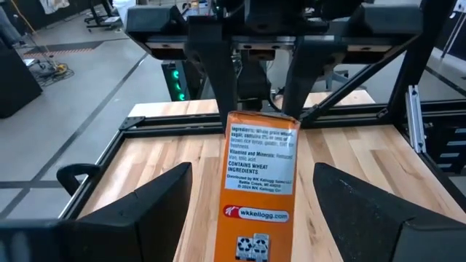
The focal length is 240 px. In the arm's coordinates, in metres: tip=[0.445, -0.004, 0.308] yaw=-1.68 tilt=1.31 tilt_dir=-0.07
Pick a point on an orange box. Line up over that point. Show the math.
Orange box: pixel (256, 210)
Going straight down, the gripper lands at: (258, 193)
Gap right in the picture ≈ -0.002 m
Gap up in the picture ≈ -0.004 m
Picture right, in the arm's axes = (cos(yaw), sin(yaw)) = (cos(-1.68), sin(-1.68)) = (-0.109, -0.994)
Picture up, in the arm's axes = (-sin(yaw), cos(yaw)) = (0.994, -0.109)
Move = gap right · picture right + gap up · picture up = -0.002 · (-0.109, -0.994) + (-0.004) · (0.994, -0.109) = (-0.004, 0.002) m
Target = tip + move = (0.445, -0.004) + (-0.004, 0.002) = (0.441, -0.002) m
Length of the move = √((-0.004)² + 0.002²) = 0.004 m
Lined up to begin with (within 0.02 m)? 0.004 < 0.02, so yes
